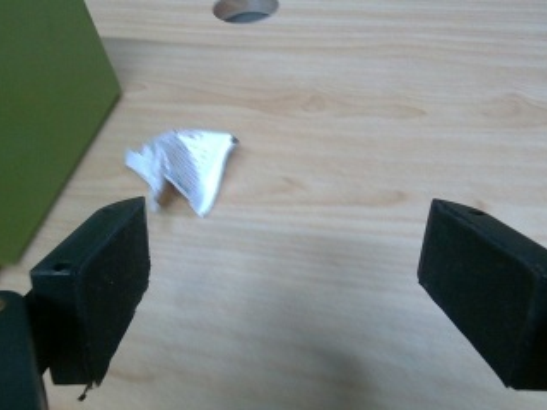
How far away from the viewer does the counter at <364, 128> sit? In cm, please. Answer in a sentence. Write "unknown" for anything that's not in the picture.
The camera's distance to the counter at <364, 128> comes out to 20.0cm.

Is pixel <477, 46> further away from the camera than pixel <241, 231>? True or false?
true

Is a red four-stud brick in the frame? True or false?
false

What's the z-distance of the crumpled white paper scrap from the camera? In cm, please. Answer in a sentence. Write "unknown" for anything that's not in the picture.
The estimated depth of the crumpled white paper scrap from the camera is 16.9cm.

